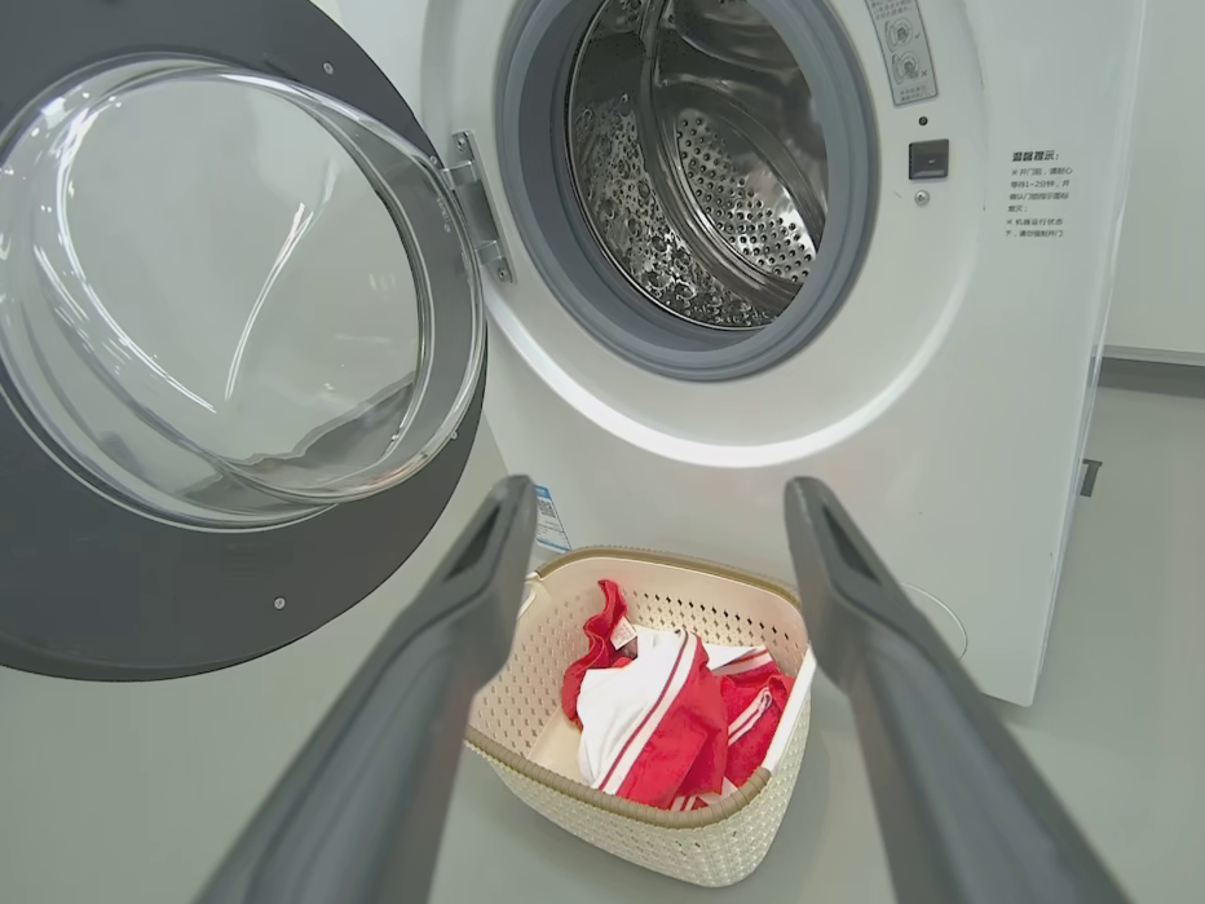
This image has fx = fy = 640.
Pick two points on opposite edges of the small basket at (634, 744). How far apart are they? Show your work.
Real span: about 24.0 cm
Opposite edges: (593, 844), (709, 563)
Span in the image = sqrt((709 - 593)^2 + (844 - 563)^2) = 304 px
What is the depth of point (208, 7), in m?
0.342
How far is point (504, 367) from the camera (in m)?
0.669
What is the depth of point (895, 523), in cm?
48.5
